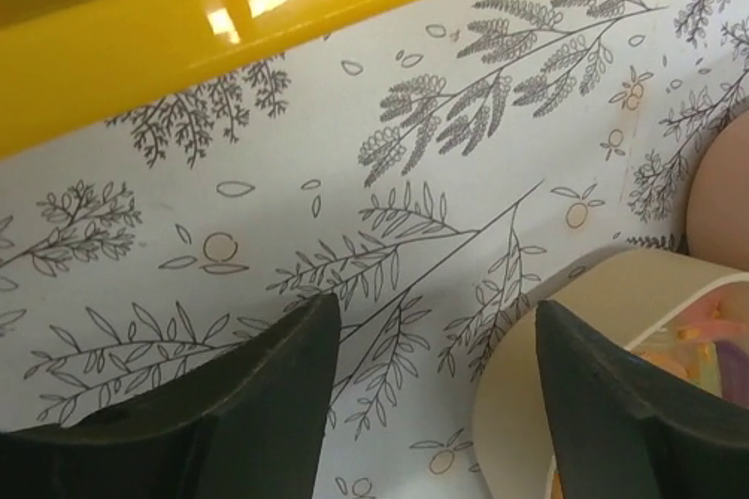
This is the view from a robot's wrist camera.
> How far should you strafe to line up with the pastel tray at (x=639, y=287)? Tell me briefly.
6.0 centimetres right.
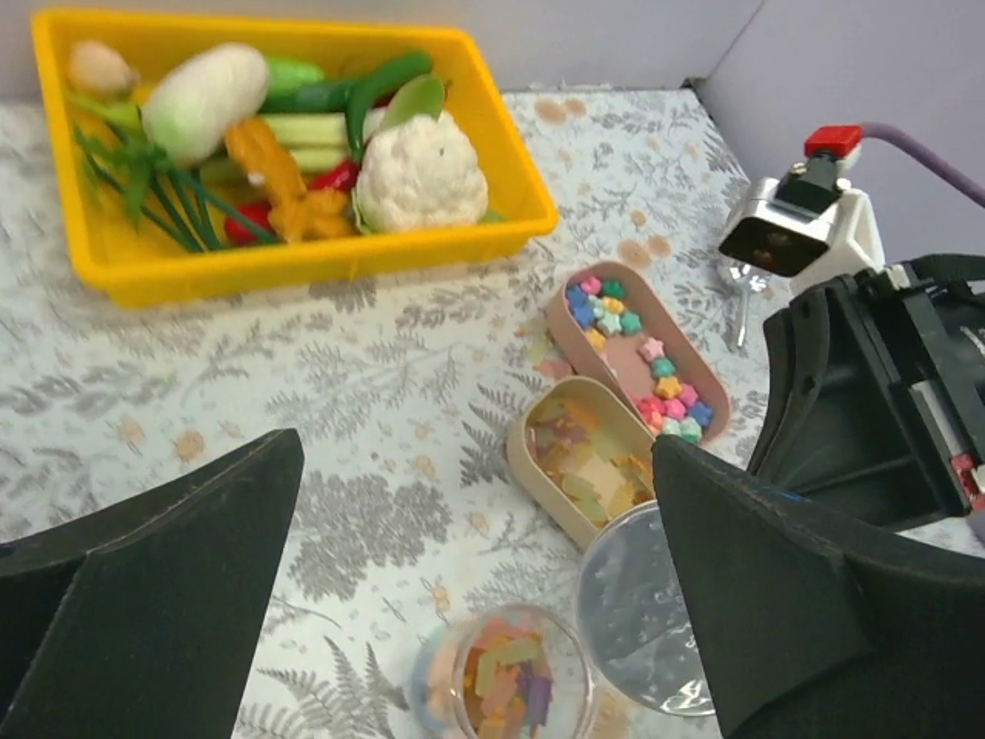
> How far should you strafe to line up with the purple block at (x=539, y=701)? Tell me briefly.
3.8 centimetres right.
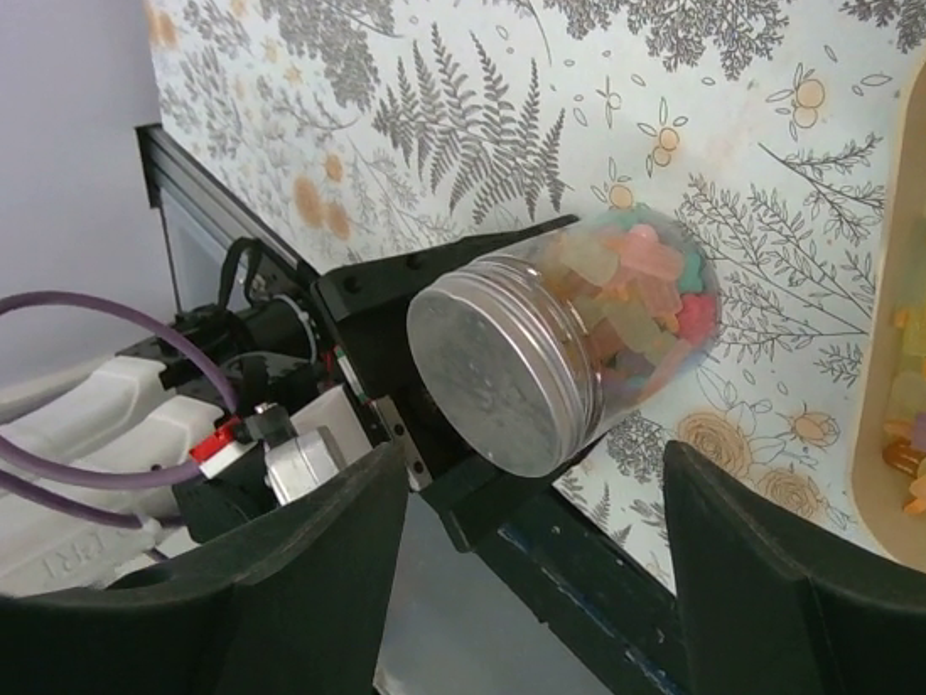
> How far should you strafe to line up with the lid at (x=493, y=365)? Tell me briefly.
1.6 centimetres left.
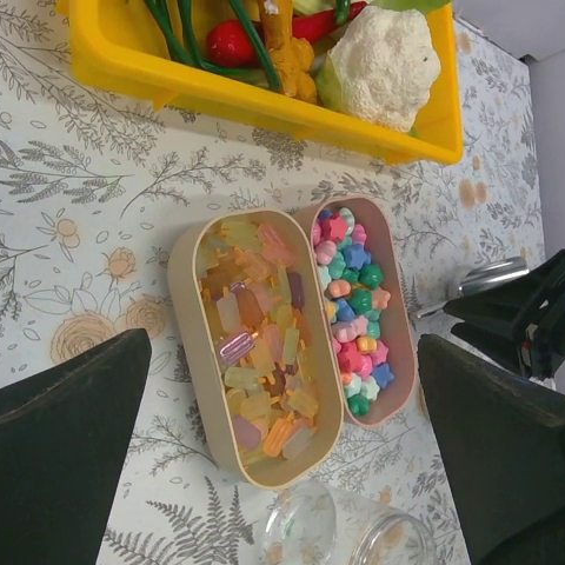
> How far should you strafe to line up with the ginger root? Tell me briefly.
0.3 centimetres right.
